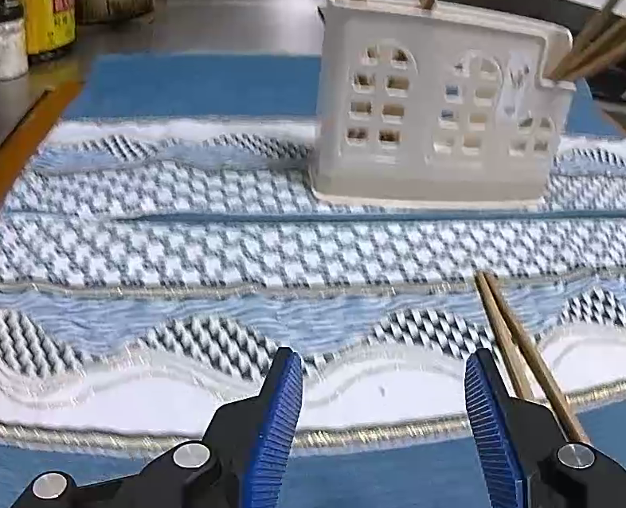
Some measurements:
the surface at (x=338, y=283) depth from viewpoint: 0.300m
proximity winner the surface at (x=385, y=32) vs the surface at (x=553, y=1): The surface at (x=385, y=32)
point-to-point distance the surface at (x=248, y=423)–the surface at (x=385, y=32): 0.259m
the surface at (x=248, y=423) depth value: 0.094m
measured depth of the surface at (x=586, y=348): 0.265m
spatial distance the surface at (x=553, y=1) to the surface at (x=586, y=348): 1.150m
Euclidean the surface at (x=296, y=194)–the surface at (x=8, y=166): 0.281m
